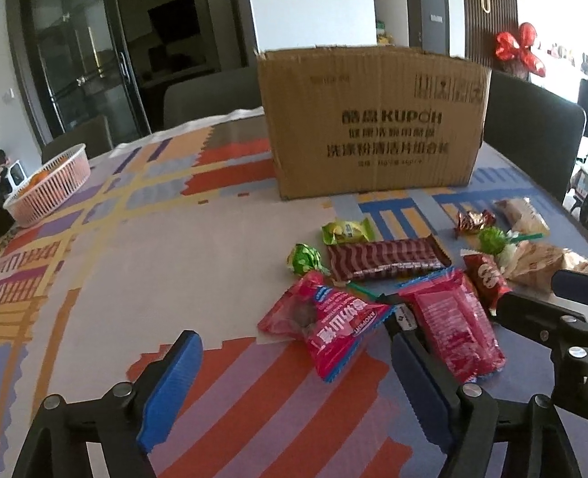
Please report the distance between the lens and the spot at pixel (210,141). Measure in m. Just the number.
0.492
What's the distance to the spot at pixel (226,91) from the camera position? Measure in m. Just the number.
0.705
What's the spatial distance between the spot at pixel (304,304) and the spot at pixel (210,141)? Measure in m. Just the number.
0.434
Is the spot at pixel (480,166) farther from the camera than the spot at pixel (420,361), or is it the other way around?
spot at pixel (480,166)
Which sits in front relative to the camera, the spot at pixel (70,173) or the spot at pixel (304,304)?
spot at pixel (304,304)
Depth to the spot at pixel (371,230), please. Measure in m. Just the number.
0.230
